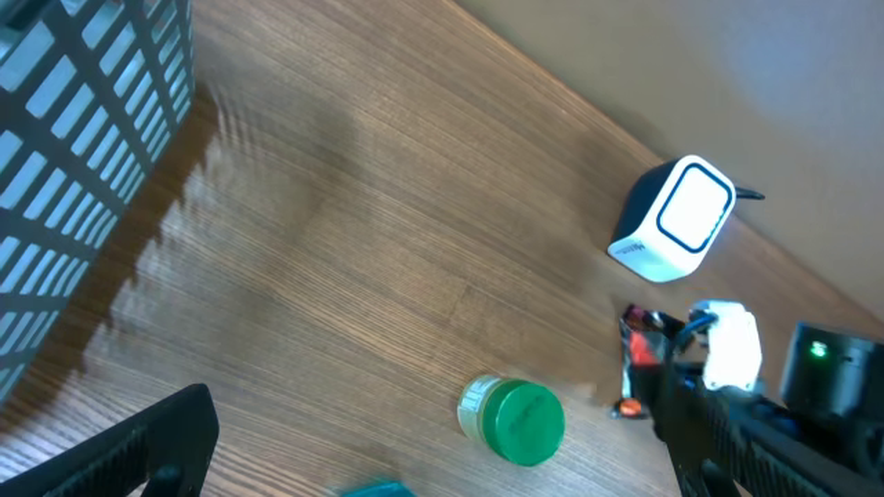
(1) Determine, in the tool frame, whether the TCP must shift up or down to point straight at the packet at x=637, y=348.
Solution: down
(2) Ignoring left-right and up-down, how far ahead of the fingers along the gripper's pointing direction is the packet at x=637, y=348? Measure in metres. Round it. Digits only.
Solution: 0.31
